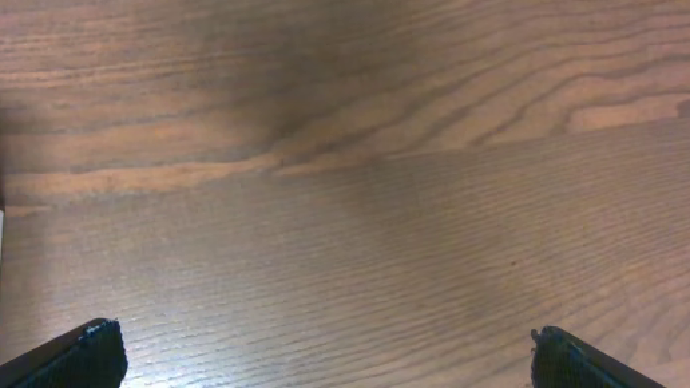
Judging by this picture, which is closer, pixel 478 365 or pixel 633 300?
pixel 478 365

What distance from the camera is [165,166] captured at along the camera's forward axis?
0.274m

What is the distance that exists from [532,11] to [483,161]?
0.424 feet

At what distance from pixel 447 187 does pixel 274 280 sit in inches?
5.38

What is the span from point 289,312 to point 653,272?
279 millimetres

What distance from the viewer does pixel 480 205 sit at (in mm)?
317

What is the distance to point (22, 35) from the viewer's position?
0.265 metres

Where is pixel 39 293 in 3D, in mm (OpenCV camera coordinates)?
(-185, 60, 250)

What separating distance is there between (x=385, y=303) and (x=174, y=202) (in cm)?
15.4

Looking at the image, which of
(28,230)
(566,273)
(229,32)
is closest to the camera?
(28,230)

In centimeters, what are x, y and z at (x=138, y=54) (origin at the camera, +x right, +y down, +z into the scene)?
(-13.6, -9.2, 27.9)

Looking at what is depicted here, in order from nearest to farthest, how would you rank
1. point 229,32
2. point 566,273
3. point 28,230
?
1. point 28,230
2. point 229,32
3. point 566,273

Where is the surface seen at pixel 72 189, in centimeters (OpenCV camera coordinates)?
(-17.0, -0.3, 26.1)

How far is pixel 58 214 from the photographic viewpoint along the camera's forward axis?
0.845ft

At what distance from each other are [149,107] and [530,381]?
0.321 meters

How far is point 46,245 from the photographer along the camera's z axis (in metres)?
0.254

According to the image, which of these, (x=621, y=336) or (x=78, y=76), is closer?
(x=78, y=76)

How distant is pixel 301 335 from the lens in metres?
0.280

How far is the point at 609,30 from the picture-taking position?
358mm

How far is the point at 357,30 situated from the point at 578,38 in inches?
7.05

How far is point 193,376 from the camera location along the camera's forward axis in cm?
26.3

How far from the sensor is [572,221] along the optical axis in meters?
0.331

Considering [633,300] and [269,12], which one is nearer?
[269,12]
